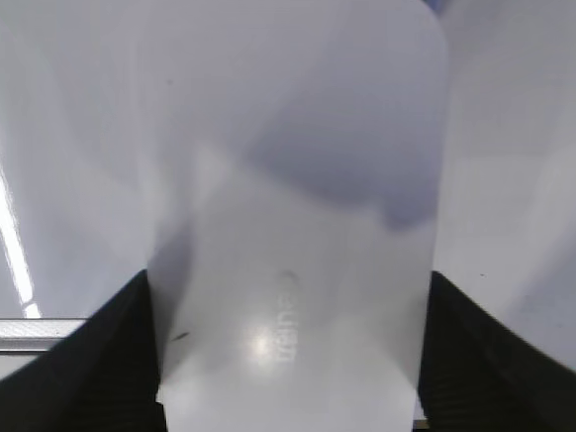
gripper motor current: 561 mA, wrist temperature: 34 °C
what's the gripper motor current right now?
the gripper motor current is 561 mA.
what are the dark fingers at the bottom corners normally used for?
they're gripper fingers, used for grabbing and holding things.
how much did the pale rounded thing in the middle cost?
can't tell, a photo doesn't show what it cost.
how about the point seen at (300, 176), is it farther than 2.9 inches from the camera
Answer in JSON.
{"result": true}
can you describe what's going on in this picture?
a smooth pale object with rounded corners and some faint raised lettering fills the middle of the view, between two dark gripper fingers. behind it is a plain light grey surface with some soft shadows. there's also a shiny metallic strip at the lower left.
